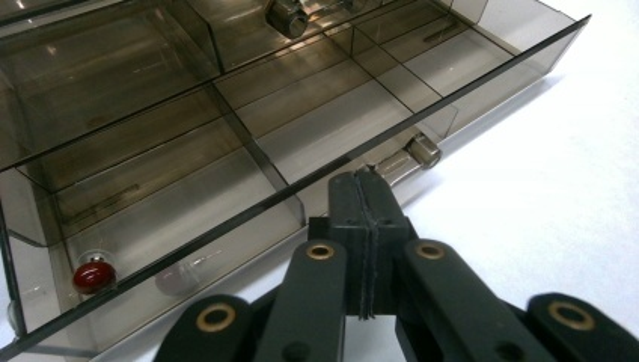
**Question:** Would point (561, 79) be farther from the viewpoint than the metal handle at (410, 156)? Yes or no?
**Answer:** Yes

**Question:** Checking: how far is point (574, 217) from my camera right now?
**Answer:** 12.6 cm

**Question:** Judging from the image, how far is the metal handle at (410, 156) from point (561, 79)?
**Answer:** 11.6 cm

